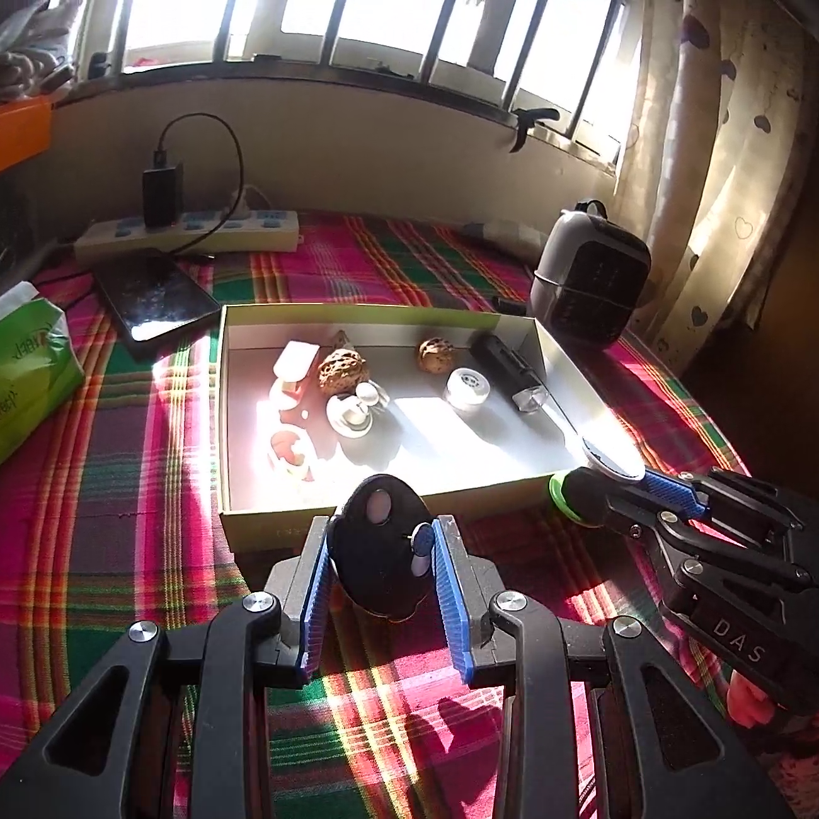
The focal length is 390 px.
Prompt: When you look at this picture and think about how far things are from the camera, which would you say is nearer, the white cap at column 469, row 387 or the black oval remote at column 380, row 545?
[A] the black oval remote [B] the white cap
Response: [A]

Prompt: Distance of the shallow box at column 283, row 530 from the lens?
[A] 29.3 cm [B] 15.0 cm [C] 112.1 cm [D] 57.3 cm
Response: [B]

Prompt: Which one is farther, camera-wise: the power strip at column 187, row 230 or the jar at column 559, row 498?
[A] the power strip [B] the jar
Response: [A]

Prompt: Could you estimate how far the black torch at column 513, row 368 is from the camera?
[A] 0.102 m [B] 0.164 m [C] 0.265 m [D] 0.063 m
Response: [C]

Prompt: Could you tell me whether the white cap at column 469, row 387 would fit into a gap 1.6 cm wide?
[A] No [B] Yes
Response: [A]

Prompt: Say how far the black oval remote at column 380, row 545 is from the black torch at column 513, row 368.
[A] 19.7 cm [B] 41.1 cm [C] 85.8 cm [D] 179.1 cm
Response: [A]

